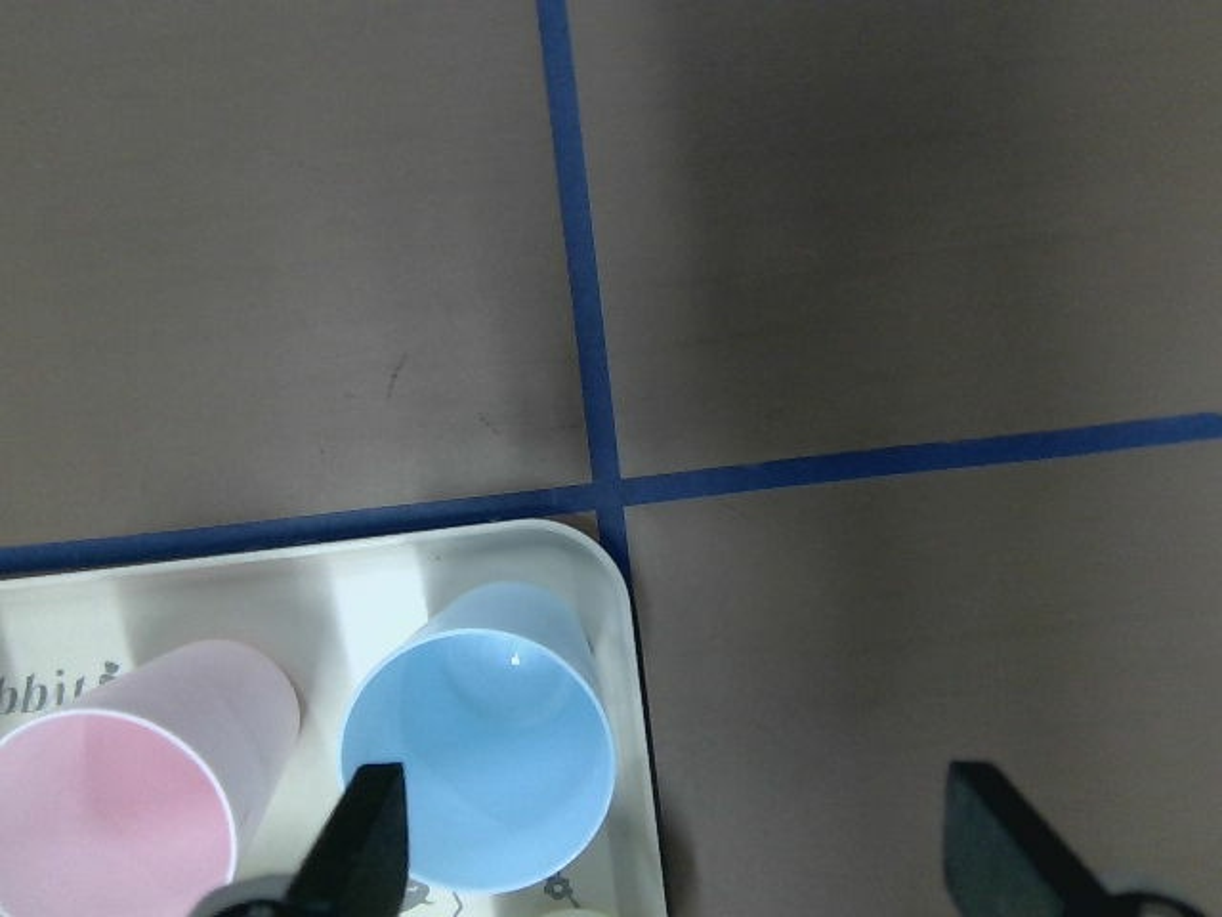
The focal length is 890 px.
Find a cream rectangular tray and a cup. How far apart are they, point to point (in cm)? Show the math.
Cream rectangular tray: pixel (329, 606), depth ≈ 32.0 cm
Cup: pixel (485, 707), depth ≈ 32.4 cm
Gap in the image plane ≈ 6.8 cm
Depth gap = 32.4 − 32.0 = 0.4 cm
Total distance = √(gap in the image plane² + depth gap²) = √(6.8² + 0.4²) = 6.8 cm
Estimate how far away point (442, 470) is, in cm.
31.5
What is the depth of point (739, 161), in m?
0.30
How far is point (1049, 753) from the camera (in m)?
0.33
